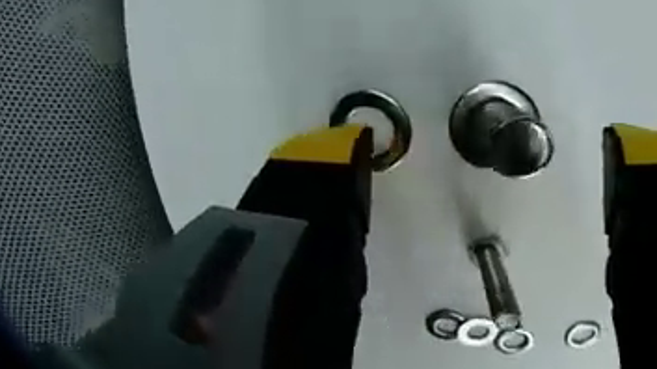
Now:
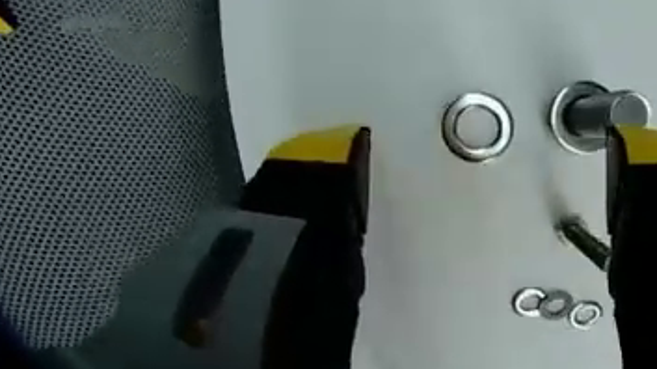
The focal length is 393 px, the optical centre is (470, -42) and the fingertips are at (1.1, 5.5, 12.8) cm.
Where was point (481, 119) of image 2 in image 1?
[377, 121]
